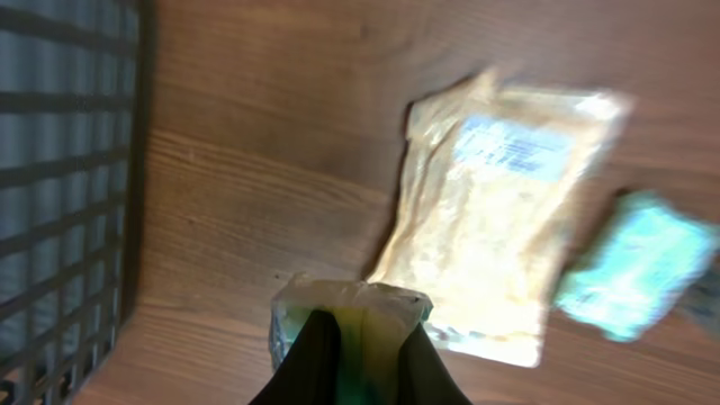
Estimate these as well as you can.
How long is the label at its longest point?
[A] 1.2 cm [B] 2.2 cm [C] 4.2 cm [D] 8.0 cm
[D]
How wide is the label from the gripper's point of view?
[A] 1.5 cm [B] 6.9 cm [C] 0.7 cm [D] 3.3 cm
[D]
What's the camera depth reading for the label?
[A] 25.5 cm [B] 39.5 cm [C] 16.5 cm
[A]
